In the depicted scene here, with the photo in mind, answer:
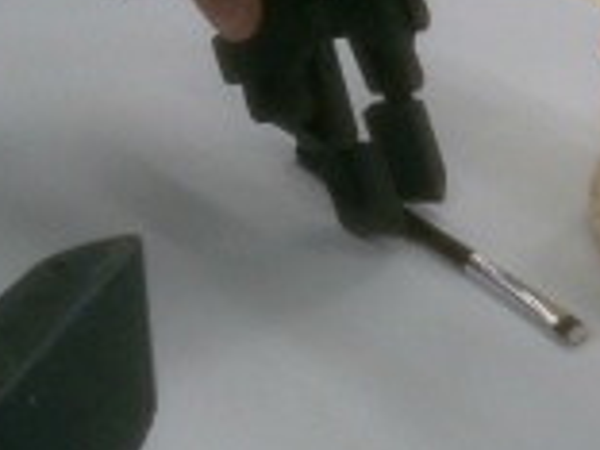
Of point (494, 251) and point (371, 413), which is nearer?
point (371, 413)

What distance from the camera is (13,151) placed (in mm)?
376

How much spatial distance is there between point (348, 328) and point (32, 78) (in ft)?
0.80

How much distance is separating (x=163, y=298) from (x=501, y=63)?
0.739 feet

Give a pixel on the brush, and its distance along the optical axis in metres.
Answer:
[498,278], 0.282 metres

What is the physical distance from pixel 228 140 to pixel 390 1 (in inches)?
4.56

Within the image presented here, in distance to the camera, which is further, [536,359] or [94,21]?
[94,21]

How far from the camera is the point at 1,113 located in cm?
40.4

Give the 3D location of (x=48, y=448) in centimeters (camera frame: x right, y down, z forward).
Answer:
(-2.2, 2.0, 7.6)

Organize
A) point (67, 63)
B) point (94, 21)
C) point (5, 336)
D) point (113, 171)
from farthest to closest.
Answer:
point (94, 21)
point (67, 63)
point (113, 171)
point (5, 336)

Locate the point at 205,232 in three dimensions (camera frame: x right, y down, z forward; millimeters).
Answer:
(-34, 3, 320)

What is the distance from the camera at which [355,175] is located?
0.29 meters

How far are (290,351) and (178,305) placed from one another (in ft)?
0.15

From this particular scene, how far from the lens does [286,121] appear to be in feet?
0.87

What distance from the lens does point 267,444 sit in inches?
9.39

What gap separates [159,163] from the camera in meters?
0.36

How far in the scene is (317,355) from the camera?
26.4 centimetres

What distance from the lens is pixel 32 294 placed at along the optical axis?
0.284 ft
